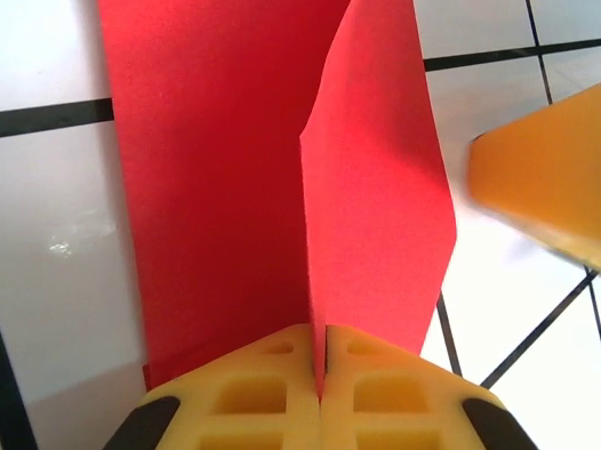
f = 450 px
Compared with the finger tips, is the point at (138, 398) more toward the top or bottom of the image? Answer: The point at (138, 398) is nearer the bottom of the image than the finger tips.
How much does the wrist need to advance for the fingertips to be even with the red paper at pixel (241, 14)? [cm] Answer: Approx. 3.2 cm.
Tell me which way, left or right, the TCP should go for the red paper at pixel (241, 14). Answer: Should be left.
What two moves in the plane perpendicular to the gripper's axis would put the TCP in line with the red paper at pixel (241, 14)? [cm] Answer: Move the gripper 1.7 cm left and 6.2 cm up.
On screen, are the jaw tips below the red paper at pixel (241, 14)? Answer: Yes.
